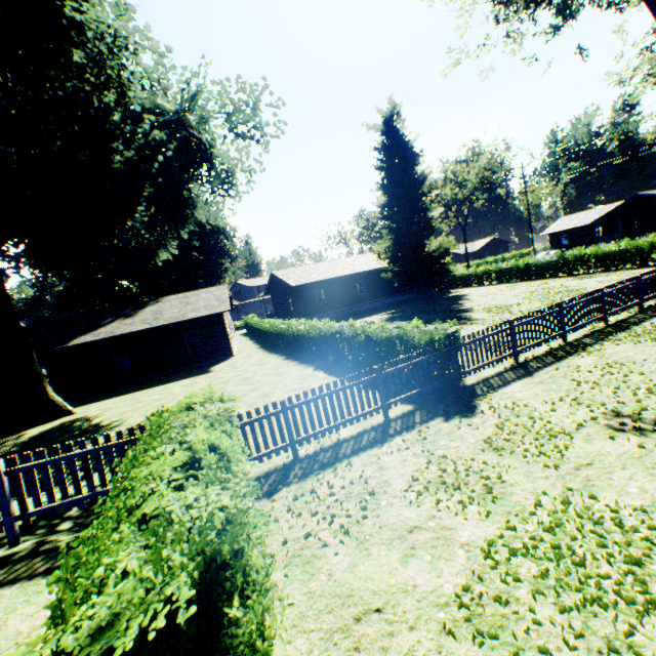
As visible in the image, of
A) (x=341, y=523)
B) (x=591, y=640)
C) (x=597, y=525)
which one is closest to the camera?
(x=591, y=640)

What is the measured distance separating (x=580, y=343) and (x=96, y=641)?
13.2 m

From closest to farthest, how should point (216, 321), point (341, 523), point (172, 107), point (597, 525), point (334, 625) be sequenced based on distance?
1. point (334, 625)
2. point (597, 525)
3. point (341, 523)
4. point (172, 107)
5. point (216, 321)

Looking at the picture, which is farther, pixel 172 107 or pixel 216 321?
pixel 216 321

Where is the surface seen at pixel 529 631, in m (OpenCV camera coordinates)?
(1.92, 2.89, 3.12)

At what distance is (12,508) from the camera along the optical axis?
18.1ft

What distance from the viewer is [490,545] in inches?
162

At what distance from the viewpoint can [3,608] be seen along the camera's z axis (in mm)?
4281

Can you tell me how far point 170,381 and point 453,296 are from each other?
26.3 m

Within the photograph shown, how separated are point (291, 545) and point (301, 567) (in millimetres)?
465

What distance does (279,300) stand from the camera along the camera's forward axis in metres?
39.9

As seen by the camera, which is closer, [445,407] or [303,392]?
[303,392]

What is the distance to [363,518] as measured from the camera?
5070 mm

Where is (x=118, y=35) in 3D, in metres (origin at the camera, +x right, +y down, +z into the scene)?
(-7.51, -10.48, 11.75)

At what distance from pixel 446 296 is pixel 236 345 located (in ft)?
71.4

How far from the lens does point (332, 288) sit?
35.4 meters

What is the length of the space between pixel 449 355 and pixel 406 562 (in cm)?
614

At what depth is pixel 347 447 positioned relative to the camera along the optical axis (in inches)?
291

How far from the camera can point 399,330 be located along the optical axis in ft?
34.7

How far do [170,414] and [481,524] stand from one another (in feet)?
16.3

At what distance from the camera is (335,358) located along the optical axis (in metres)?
15.4

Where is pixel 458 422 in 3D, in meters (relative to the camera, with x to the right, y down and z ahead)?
(2.95, 2.14, 7.40)

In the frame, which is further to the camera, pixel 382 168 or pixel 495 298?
pixel 382 168
